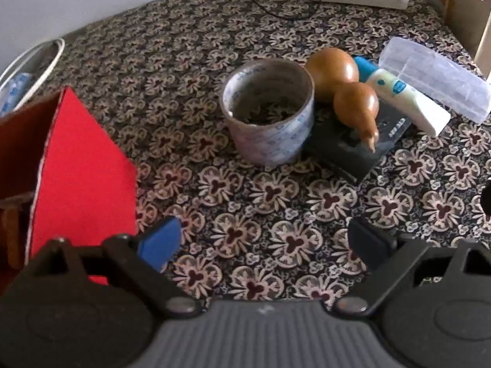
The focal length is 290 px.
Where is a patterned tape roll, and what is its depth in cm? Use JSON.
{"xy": [269, 112], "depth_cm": 30.8}
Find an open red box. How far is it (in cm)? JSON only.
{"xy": [44, 171], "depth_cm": 14.0}
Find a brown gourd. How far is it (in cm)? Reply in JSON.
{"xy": [345, 93], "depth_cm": 24.2}
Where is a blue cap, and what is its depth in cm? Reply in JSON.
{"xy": [365, 67], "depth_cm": 30.0}
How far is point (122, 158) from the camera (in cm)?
26.1
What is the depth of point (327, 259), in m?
0.22
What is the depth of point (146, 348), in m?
0.04
